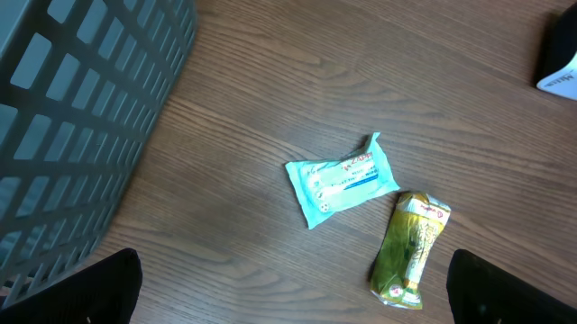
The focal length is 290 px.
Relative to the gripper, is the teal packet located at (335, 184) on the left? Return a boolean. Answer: false
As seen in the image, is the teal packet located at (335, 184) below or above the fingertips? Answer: above
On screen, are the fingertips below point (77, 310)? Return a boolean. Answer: false
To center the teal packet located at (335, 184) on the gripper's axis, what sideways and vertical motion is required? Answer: right by 0.055 m, down by 0.106 m
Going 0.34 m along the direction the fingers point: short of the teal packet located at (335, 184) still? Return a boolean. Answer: false
